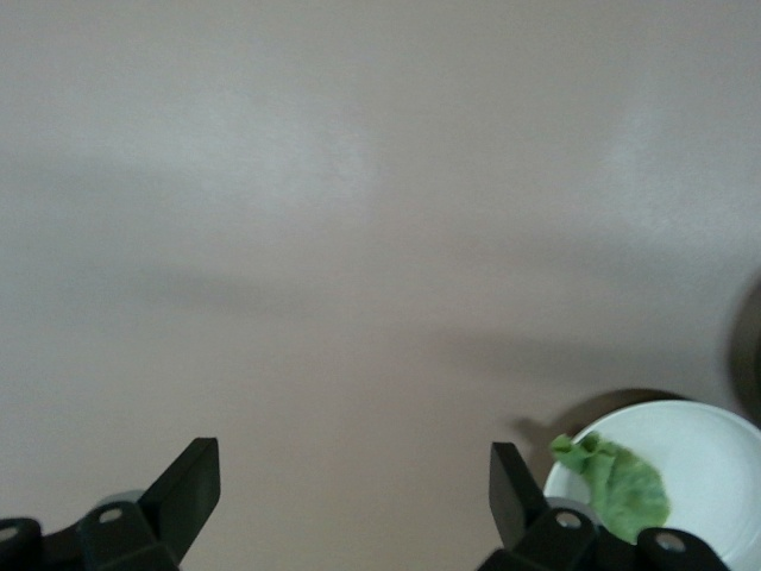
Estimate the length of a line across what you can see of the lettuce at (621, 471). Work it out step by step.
Real size ≈ 5.5 cm
Opposite edges: (590, 496), (640, 457)
Apparent size = √((640 - 590)² + (496 - 457)²) = 63 px
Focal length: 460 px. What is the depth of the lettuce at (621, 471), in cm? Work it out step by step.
Distance = focal length × real size / apparent size = 460 × 5.5 / 63 = 40.2 cm
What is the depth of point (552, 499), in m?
0.12
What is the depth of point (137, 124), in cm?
39.6
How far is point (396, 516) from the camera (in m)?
0.44
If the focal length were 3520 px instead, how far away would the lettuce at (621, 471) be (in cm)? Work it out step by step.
Distance = focal length × real size / apparent size = 3520 × 5.5 / 63 = 307.3 cm
